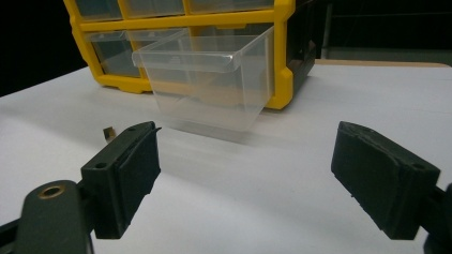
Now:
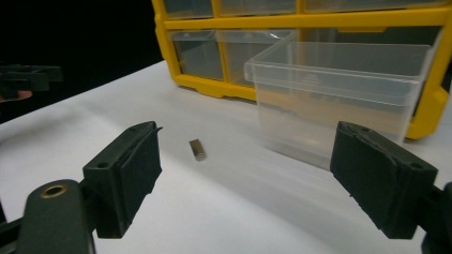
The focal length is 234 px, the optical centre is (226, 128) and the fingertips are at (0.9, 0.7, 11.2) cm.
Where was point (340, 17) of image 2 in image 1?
[214, 17]
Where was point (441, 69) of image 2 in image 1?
[281, 53]
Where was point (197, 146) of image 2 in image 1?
[110, 132]
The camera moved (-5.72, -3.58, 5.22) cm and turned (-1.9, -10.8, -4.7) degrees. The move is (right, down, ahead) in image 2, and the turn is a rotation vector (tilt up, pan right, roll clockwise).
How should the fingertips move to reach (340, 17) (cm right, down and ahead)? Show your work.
Match in image 1: (214, 17)
Lens distortion: small
Corrected for the turn = (214, 17) rotated by (1.9, 10.8, 4.7) degrees = (268, 7)
Shift in x = 268 - 340 = -72 px
Pixels from centre = 268 - 226 = 42 px
Depth = (focal length · move right - pixels from centre · move ahead) / shift = (234 · (-5.72) - 42 · 5.22) / (-72) = (-1338.48 - 219.24) / (-72) = -1557.72 / (-72) = 21.6 cm
Right of the camera = (x - centre x) · depth / focal length = (340 - 226) · 21.6 / 234 = 10.5 cm
Down from the camera = (y - centre y) · depth / focal length = (17 - 128) · 21.6 / 234 = -10.2 cm
Offset = (right, down, depth) - fingertips = (10.5, -10.2, 21.6) - (0.9, 0.7, 11.2) = (9.6, -10.9, 10.4) cm
Would the fingertips close on that exact spot? no
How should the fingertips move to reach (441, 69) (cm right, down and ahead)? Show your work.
Match in image 1: (281, 53)
Lens distortion: small
Corrected for the turn = (281, 53) rotated by (1.9, 10.8, 4.7) degrees = (338, 46)
Shift in x = 338 - 441 = -103 px
Pixels from centre = 338 - 226 = 112 px
Depth = (focal length · move right - pixels from centre · move ahead) / shift = (234 · (-5.72) - 112 · 5.22) / (-103) = (-1338.48 - 584.64) / (-103) = -1923.12 / (-103) = 18.7 cm
Right of the camera ≈ 17.4 cm
Down from the camera ≈ -4.8 cm
Offset = (right, down, depth) - fingertips = (17.4, -4.8, 18.7) - (0.9, 0.7, 11.2) = (16.5, -5.5, 7.5) cm
Would the fingertips close on that exact spot? no
